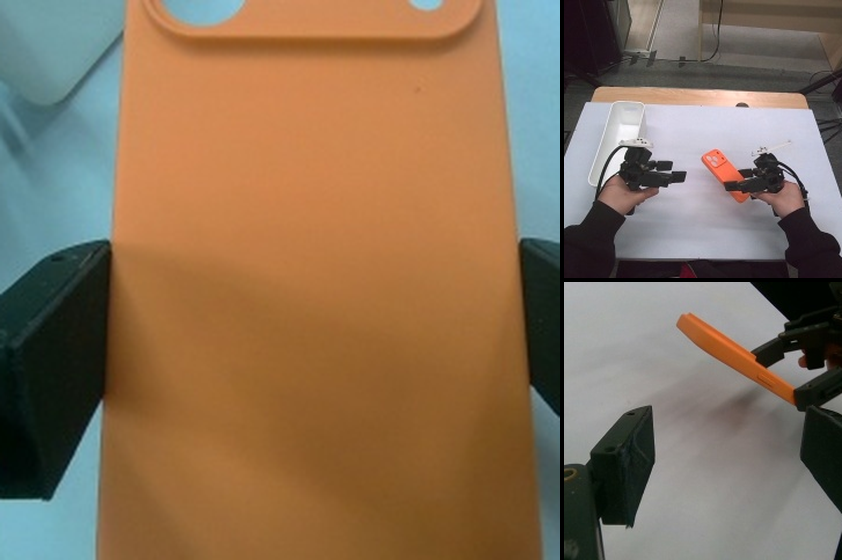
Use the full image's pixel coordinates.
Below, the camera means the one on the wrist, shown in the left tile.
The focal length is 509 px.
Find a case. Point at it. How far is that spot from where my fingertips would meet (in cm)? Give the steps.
Where the fingertips would meet: pixel (316, 309), depth: about 11.2 cm
Case: pixel (314, 220), depth: about 9.1 cm
Forward = object depth - fingertip depth = 9.1 - 11.2 = -2.1 cm
Right of the fingertips: about -0.2 cm
Down from the fingertips: about -1.7 cm
Straight-line distance = sqrt(forward^2 + right^2 + down^2) = sqrt((-2.1)^2 + (-0.2)^2 + (-1.7)^2) = 2.7 cm
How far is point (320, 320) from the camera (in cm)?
8.9
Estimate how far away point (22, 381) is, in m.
0.062
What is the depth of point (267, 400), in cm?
8.7
